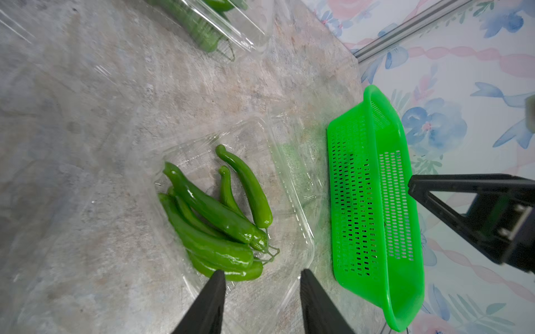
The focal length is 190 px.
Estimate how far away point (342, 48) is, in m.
0.532
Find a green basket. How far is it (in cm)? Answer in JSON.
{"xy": [377, 265], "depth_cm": 26.4}
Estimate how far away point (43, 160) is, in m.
0.123
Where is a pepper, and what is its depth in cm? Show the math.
Pixel: (262, 216)
Endpoints: (229, 152), (269, 225)
Size in the image = √((269 − 229)² + (225 − 152)²) = 83 px
Real size ≈ 9.0 cm
Distance = focal length × real size / size in the image = 190 × 9.0 / 83 = 20.6 cm
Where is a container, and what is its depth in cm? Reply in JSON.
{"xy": [255, 299], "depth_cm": 22.0}
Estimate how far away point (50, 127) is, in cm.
12.7
